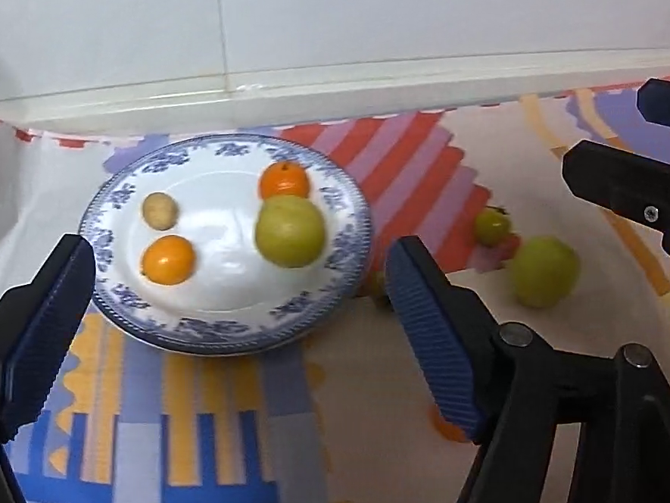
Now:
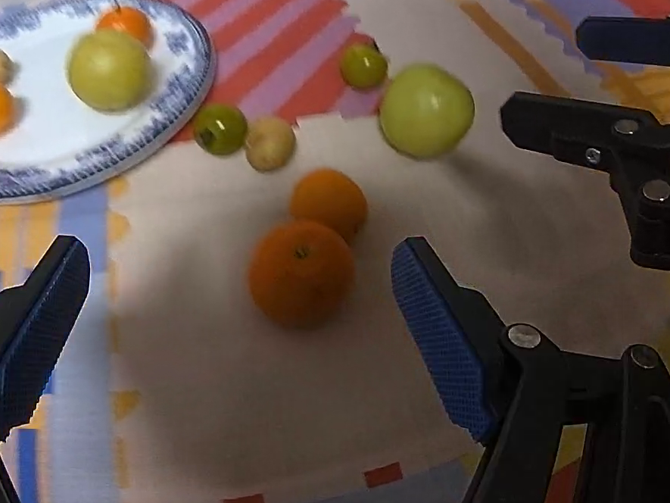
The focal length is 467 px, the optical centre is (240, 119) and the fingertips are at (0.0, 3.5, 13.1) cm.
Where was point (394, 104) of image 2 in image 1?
[523, 266]
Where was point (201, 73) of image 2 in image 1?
[365, 233]
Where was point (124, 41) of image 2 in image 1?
[310, 211]
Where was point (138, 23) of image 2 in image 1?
[301, 180]
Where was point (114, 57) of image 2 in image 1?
[298, 221]
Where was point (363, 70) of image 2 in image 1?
[492, 231]
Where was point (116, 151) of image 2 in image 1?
[312, 311]
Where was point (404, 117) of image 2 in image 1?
[533, 279]
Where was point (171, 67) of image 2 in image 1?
[336, 225]
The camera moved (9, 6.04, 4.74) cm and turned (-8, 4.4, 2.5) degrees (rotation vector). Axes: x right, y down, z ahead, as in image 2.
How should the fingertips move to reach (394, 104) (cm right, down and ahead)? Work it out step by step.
Match in image 1: (523, 266)
Lens distortion: too large to triangulate
Depth by eye ≈ 22.5 cm
Right of the camera ≈ 7.7 cm
Down from the camera ≈ -0.7 cm
Offset = (right, down, depth) - fingertips = (7.7, -0.7, 22.5) - (0.0, 3.5, 13.1) = (7.7, -4.2, 9.4) cm
Between the fingers? no
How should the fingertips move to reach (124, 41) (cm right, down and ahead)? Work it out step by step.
Match in image 1: (310, 211)
Lens distortion: small
With the camera's turn undone = (310, 211) rotated by (8, -4.4, -2.5) degrees = (275, 142)
Parallax in x = 275 - 124 = 151 px
Pixels from centre = 275 - 240 = 35 px
Depth = (focal length · move right - pixels from centre · move ahead) / parallax = (467 · 9 - 35 · 4.74) / 151 = (4203 - 165.9) / 151 = 4037.1 / 151 = 26.7 cm
Right of the camera ≈ -6.9 cm
Down from the camera ≈ -4.6 cm
Offset = (right, down, depth) - fingertips = (-6.9, -4.6, 26.7) - (0.0, 3.5, 13.1) = (-6.9, -8.1, 13.6) cm
Between the fingers? no
